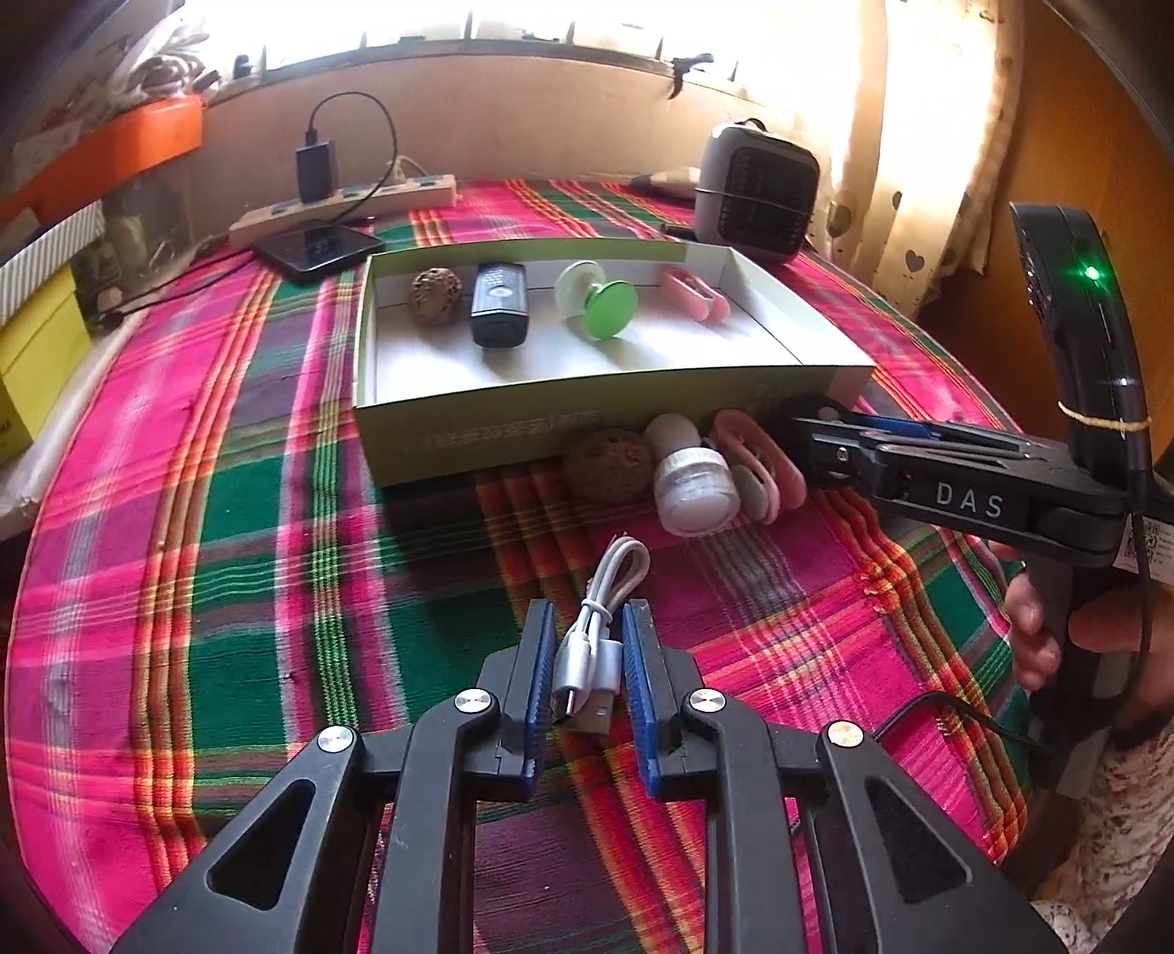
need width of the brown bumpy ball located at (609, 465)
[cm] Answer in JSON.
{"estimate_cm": 2.9}
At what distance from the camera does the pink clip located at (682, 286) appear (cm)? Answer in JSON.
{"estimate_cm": 25.3}
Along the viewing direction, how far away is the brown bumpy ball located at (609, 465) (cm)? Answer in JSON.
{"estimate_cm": 14.4}
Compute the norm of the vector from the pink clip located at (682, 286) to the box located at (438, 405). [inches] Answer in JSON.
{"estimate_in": 7.5}
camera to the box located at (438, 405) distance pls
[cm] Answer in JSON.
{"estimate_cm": 13.0}
